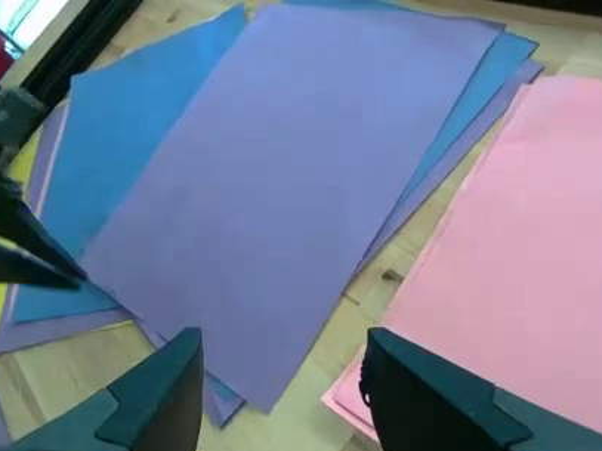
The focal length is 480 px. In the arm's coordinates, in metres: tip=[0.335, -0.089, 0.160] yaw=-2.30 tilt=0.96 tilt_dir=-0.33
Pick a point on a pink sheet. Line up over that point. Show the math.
Pink sheet: pixel (571, 253)
Going straight down, the gripper lands at: (433, 446)
Offset right in the picture ≈ 0.085 m
Offset up in the picture ≈ 0.088 m
Picture right, in the arm's axes = (cos(yaw), sin(yaw)) = (cos(-2.30), sin(-2.30)) = (-0.666, -0.746)
Picture up, in the arm's axes = (-sin(yaw), cos(yaw)) = (0.746, -0.666)
Move = offset right · picture right + offset up · picture up = 0.085 · (-0.666, -0.746) + 0.088 · (0.746, -0.666) = (0.009, -0.122) m
Target = tip + move = (0.335, -0.089) + (0.009, -0.122) = (0.344, -0.211) m
Length of the move = √(0.009² + (-0.122)²) = 0.122 m
Lined up before moving (within 0.02 m)? 0.122 ≥ 0.02, so no
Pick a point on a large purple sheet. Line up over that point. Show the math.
Large purple sheet: pixel (287, 176)
Going straight down, the gripper lands at: (433, 446)
Offset right in the picture ≈ -0.070 m
Offset up in the picture ≈ 0.197 m
Picture right, in the arm's axes = (cos(yaw), sin(yaw)) = (cos(-2.30), sin(-2.30)) = (-0.666, -0.746)
Picture up, in the arm's axes = (-sin(yaw), cos(yaw)) = (0.746, -0.666)
Move = offset right · picture right + offset up · picture up = -0.070 · (-0.666, -0.746) + 0.197 · (0.746, -0.666) = (0.194, -0.079) m
Target = tip + move = (0.335, -0.089) + (0.194, -0.079) = (0.529, -0.168) m
Length of the move = √(0.194² + (-0.079)²) = 0.209 m
Lined up before moving (within 0.02 m)? 0.209 ≥ 0.02, so no
